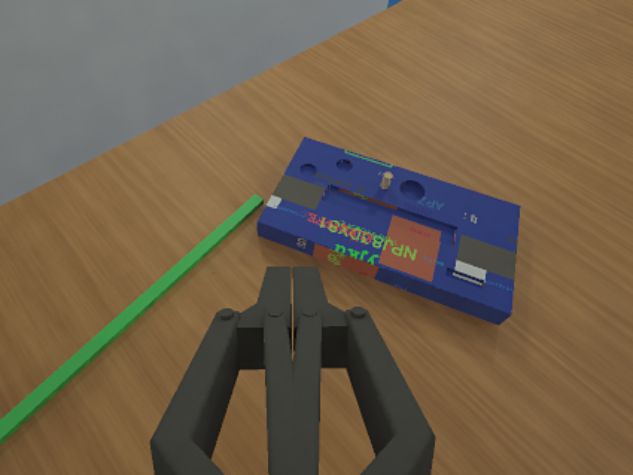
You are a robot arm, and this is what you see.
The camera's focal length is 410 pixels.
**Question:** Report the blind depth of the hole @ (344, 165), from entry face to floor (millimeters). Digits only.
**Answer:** 4

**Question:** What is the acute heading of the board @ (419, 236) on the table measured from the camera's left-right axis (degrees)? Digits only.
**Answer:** 20

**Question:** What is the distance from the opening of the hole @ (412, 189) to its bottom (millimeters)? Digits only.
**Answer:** 5

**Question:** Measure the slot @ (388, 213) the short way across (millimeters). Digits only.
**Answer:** 16

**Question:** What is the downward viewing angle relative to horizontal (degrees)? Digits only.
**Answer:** 58

